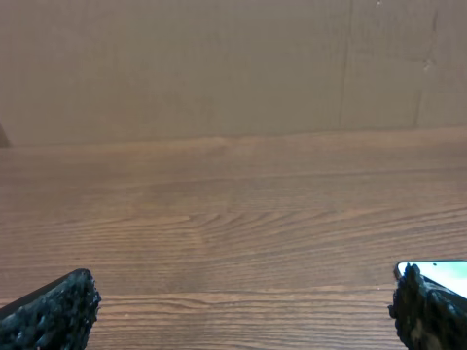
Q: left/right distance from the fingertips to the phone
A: 7.5 inches to the right
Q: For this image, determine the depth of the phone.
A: 11.4 inches
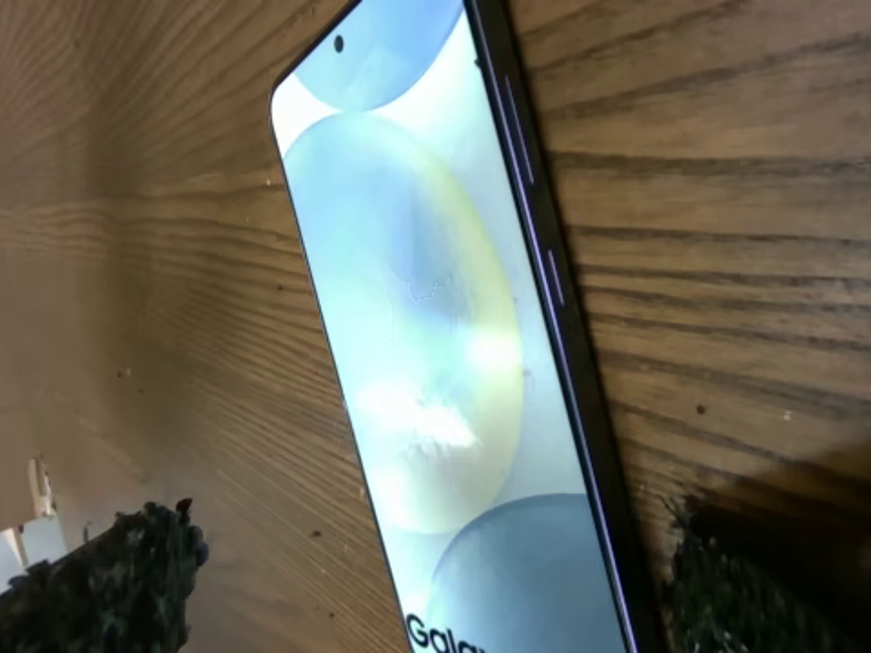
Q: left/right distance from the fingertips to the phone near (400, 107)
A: 0.4 inches to the left
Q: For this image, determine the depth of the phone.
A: 4.6 inches
